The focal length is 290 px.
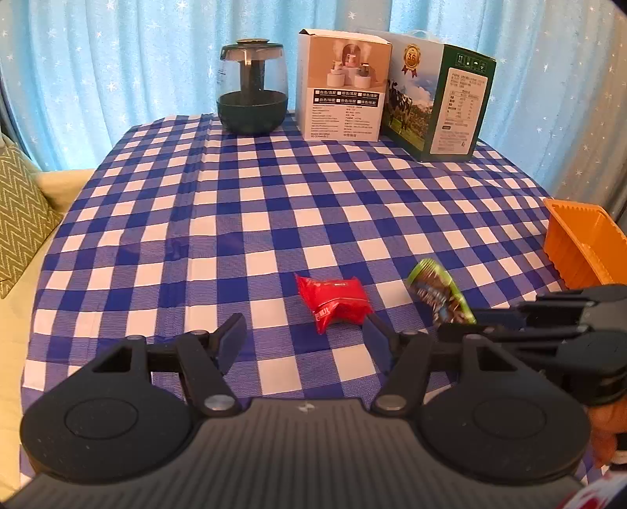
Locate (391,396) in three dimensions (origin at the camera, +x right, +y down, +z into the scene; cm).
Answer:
(2.1, 3.5, 6.2)

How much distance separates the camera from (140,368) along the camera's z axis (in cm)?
7.0

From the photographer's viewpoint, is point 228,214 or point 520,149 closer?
point 228,214

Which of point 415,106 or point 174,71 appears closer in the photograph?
point 415,106

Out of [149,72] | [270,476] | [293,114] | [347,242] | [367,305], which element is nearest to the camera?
[270,476]

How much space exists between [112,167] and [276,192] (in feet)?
0.957

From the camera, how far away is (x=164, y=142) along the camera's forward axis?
46.1cm

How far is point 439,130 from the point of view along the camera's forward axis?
0.411 meters

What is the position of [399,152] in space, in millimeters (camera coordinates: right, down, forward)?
(162, -165, 471)

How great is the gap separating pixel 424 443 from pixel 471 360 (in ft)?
0.124

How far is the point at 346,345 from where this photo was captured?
0.720 ft

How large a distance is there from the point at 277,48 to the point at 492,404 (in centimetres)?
52.3

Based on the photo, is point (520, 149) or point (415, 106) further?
point (520, 149)

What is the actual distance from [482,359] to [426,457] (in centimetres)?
5.1

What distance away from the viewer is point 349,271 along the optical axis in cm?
27.3

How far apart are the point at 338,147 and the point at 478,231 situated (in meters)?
0.252

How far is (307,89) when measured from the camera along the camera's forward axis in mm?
416

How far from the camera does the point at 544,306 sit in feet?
0.504

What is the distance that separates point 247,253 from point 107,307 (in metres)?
0.148

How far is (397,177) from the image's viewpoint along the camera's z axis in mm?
401

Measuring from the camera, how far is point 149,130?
0.509 meters

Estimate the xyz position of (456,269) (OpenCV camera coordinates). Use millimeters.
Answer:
(161, 23, 284)

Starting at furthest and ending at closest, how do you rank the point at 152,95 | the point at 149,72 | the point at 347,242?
the point at 152,95 > the point at 149,72 > the point at 347,242
